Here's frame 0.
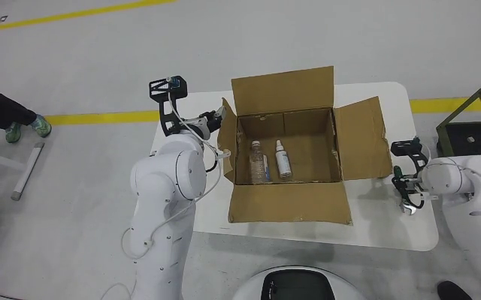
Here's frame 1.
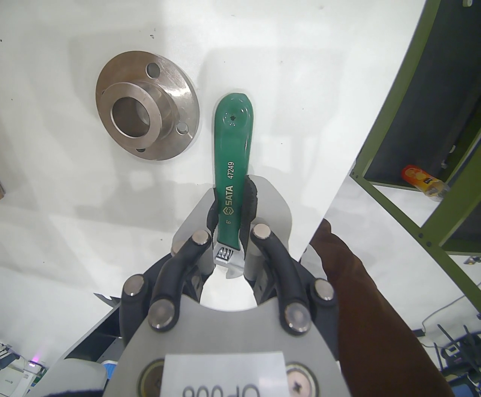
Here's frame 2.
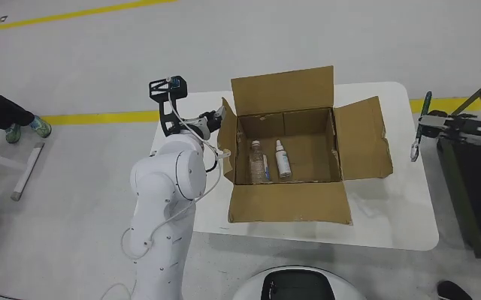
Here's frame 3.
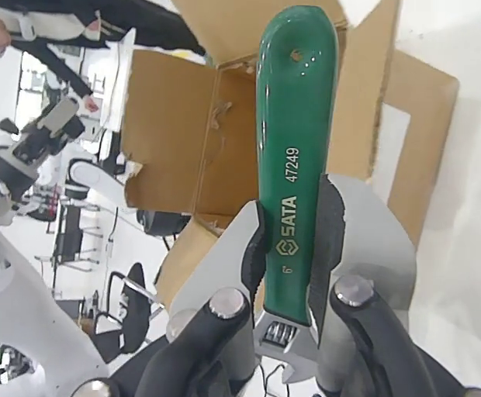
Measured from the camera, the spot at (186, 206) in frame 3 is 59.3cm away.
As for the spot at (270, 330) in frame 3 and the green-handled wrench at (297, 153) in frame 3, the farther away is the spot at (270, 330) in frame 3.
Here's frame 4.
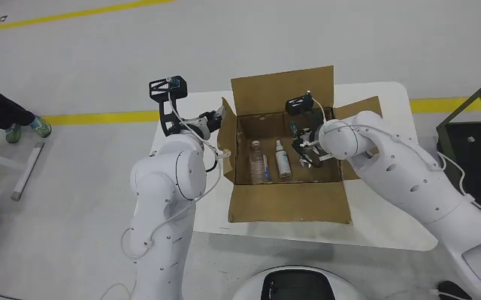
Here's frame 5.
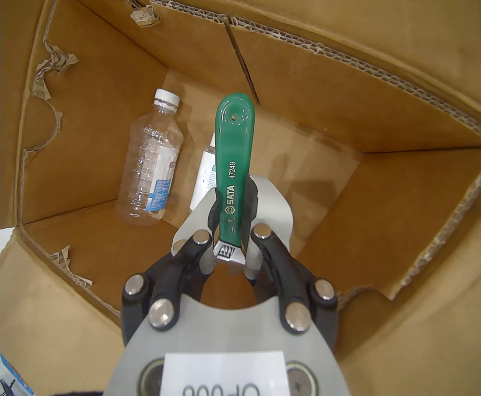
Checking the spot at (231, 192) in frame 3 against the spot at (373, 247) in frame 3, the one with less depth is the spot at (373, 247) in frame 3.
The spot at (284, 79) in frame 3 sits 9.7cm from the camera.
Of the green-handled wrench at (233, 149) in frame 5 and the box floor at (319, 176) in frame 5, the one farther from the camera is the box floor.
